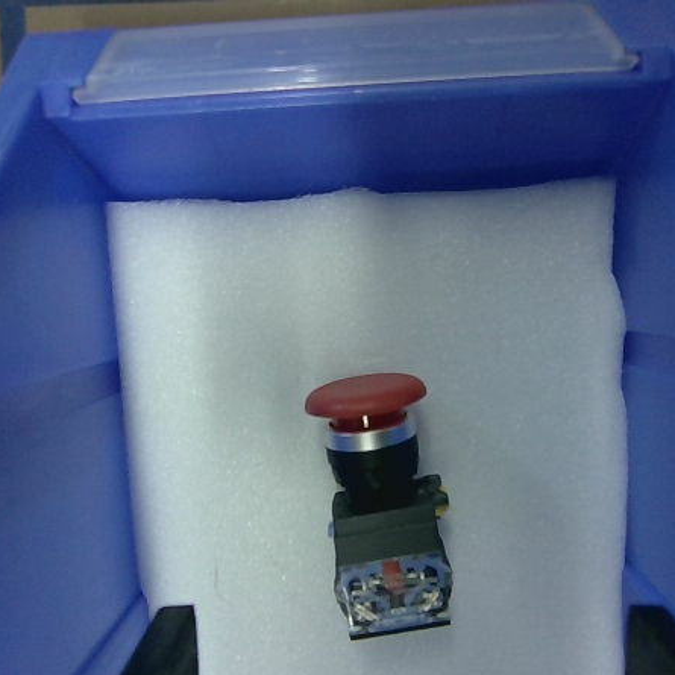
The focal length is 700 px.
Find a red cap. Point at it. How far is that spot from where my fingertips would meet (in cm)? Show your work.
Where the fingertips would meet: pixel (418, 619), depth ≈ 16.0 cm
Red cap: pixel (361, 402), depth ≈ 20.7 cm
Ahead = object depth − fingertip depth = 20.7 − 16.0 = 4.7 cm
Right of the fingertips ≈ -1.3 cm
Down from the fingertips ≈ -4.7 cm
Straight-line distance = √(ahead² + right² + down²) = √(4.7² + (-1.3)² + (-4.7)²) = 6.8 cm
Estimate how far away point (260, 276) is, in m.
0.236
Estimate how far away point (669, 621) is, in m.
0.135
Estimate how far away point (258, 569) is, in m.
0.250
